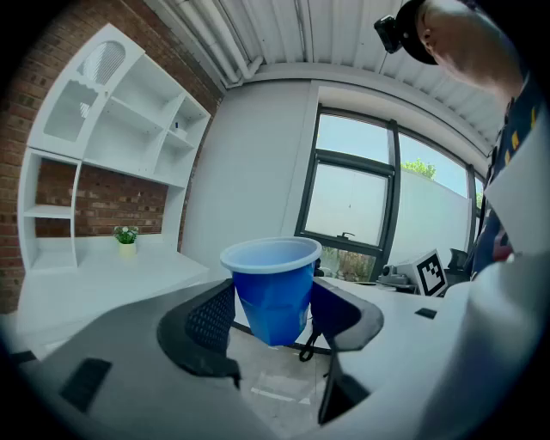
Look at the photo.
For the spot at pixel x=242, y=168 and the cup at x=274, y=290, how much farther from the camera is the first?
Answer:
about 1.032 m
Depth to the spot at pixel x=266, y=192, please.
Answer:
about 1.055 m
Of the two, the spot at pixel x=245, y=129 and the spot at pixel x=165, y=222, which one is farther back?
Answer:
the spot at pixel x=245, y=129
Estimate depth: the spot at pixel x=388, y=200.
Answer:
about 1.065 m
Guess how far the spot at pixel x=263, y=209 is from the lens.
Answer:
about 1.057 m
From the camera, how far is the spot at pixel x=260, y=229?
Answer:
about 1.058 m
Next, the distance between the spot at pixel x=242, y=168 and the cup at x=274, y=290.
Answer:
about 1.184 m
